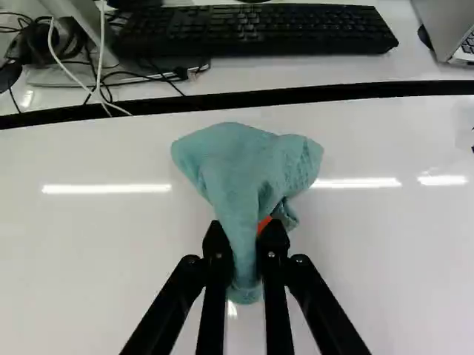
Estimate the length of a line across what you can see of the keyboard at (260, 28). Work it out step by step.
Actual span ≈ 43.1 cm
Opposite edges: (119, 31), (388, 27)
Apparent span = √((388 − 119)² + (31 − 27)²) = 269 px
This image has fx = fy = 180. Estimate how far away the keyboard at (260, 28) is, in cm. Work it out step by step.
Depth = focal length × actual span / apparent span = 180 × 43.1 / 269 = 28.8 cm
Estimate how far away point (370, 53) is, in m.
0.281
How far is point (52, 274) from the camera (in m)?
0.200
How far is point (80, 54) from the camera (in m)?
0.271
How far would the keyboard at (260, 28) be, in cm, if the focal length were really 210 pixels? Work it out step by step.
Depth = focal length × actual span / apparent span = 210 × 43.1 / 269 = 33.6 cm
